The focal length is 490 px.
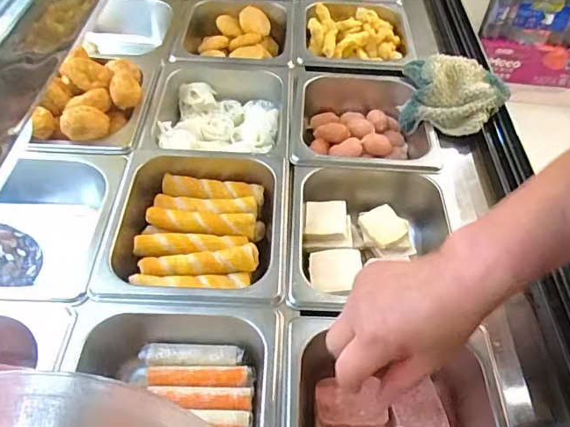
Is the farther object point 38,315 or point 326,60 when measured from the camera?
point 326,60

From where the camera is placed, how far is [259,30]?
72.0 centimetres

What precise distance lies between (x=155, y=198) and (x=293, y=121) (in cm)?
17.8

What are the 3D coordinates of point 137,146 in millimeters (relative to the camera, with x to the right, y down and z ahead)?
(-154, -70, 517)

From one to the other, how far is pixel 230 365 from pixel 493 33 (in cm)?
185.5

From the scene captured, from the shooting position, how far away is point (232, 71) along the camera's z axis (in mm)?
613

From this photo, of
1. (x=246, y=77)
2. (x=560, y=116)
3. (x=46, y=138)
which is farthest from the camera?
(x=560, y=116)

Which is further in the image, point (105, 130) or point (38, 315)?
point (105, 130)

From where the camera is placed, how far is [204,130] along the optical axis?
578mm

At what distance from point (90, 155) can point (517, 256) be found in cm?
41.4

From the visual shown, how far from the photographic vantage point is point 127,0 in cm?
72.6

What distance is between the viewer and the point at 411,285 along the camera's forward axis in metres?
0.304

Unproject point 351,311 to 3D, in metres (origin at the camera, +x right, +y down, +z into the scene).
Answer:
(0.043, 0.063, 0.314)

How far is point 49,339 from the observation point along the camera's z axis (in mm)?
382

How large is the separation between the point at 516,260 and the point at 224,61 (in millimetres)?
449

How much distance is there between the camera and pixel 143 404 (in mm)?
233

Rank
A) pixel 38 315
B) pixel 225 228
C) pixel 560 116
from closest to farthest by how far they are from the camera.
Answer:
1. pixel 38 315
2. pixel 225 228
3. pixel 560 116

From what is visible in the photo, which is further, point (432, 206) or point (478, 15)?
point (478, 15)

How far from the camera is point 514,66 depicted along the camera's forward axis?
1.909 meters

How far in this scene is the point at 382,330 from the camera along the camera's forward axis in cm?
29.2

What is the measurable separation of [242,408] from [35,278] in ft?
0.824

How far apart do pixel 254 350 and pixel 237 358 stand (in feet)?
0.049

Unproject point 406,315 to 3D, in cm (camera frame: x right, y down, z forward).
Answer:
(7.3, 6.1, 29.2)
